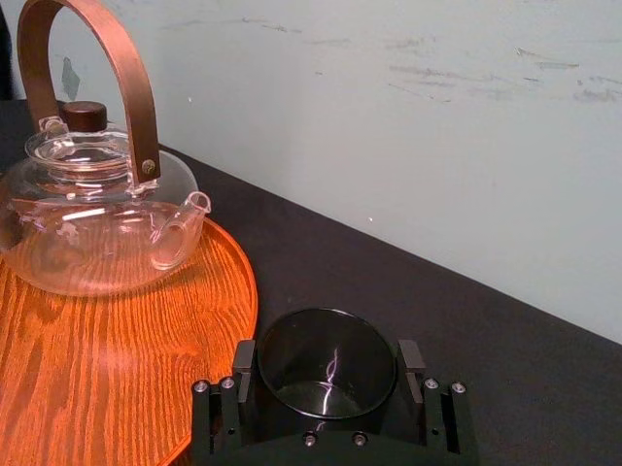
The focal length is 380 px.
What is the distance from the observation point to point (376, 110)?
1.173ft

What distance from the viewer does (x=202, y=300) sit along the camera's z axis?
286mm

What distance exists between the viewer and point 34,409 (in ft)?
0.656

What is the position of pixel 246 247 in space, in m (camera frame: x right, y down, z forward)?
(-0.063, 0.008, 0.361)

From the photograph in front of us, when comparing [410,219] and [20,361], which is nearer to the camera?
[20,361]

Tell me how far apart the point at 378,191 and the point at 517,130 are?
136 millimetres

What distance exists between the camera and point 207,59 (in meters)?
0.469

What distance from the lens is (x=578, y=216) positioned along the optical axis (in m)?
0.289

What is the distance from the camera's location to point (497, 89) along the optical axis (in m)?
0.293

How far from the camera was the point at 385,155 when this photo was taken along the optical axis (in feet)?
1.211

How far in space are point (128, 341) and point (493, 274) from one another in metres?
0.301

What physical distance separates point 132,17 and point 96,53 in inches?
5.29

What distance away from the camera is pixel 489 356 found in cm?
27.0

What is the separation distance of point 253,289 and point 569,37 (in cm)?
28.0

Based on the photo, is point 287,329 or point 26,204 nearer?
point 287,329

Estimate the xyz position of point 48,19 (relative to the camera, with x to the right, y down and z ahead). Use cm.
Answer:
(-17.8, -14.8, 25.5)

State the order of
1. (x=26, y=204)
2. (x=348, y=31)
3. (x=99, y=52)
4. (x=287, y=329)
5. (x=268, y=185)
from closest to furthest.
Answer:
(x=287, y=329), (x=26, y=204), (x=348, y=31), (x=268, y=185), (x=99, y=52)
